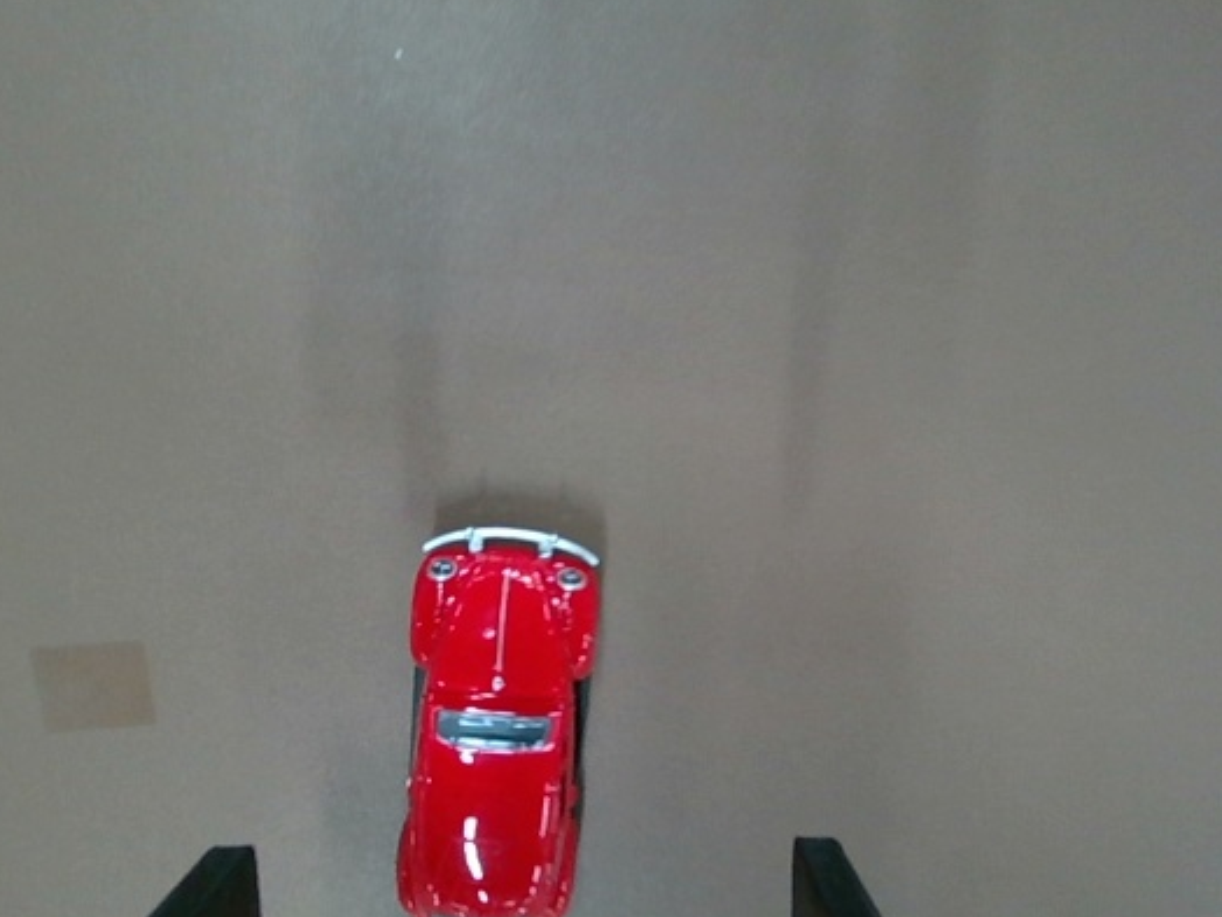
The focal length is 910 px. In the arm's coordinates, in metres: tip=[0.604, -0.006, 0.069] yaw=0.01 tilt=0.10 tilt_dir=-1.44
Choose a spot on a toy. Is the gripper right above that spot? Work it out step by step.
Toy: pixel (500, 743)
Spot straight below the gripper: (541, 748)
Gap right in the image ≈ -0.009 m
Gap up in the image ≈ 0.002 m
Image right, in the arm's axes = (cos(yaw), sin(yaw)) = (cos(0.01), sin(0.01)) = (1.000, 0.010)
Image up, in the arm's axes = (-sin(yaw), cos(yaw)) = (-0.010, 1.000)
Move = gap right * image right + gap up * image up = -0.009 * (1.000, 0.010) + 0.002 * (-0.010, 1.000) = (-0.009, 0.002) m
New position = tip + move = (0.604, -0.006) + (-0.009, 0.002) = (0.595, -0.004) m
Length of the move = sqrt((-0.009)^2 + 0.002^2) = 0.009 m
Lined up (within 0.02 m)? 0.009 < 0.02, so yes
